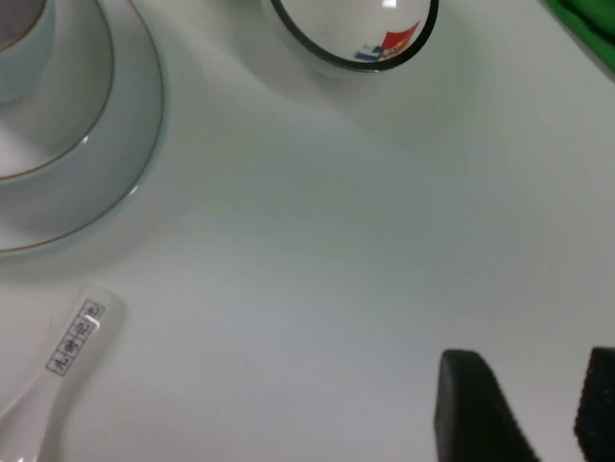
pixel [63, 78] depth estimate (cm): 32.9
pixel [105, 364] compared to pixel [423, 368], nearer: pixel [105, 364]
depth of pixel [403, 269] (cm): 39.2
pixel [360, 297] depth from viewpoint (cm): 37.9
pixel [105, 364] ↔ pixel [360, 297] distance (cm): 15.9
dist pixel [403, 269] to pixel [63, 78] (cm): 23.7
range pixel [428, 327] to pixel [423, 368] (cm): 2.8
